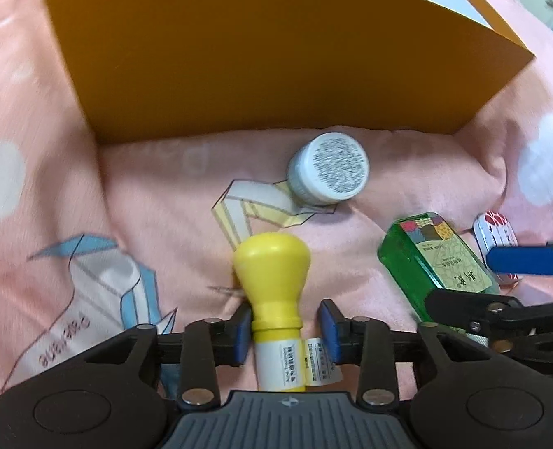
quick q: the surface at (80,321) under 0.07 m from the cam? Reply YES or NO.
NO
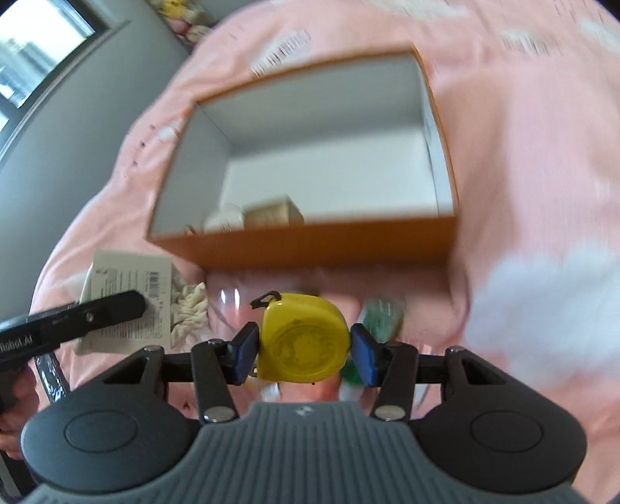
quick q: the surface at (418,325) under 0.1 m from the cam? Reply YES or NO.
NO
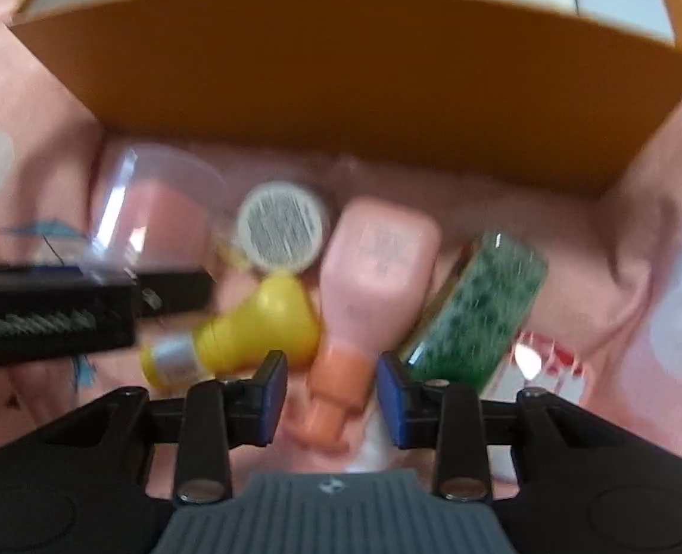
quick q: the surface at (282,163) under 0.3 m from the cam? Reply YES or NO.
YES
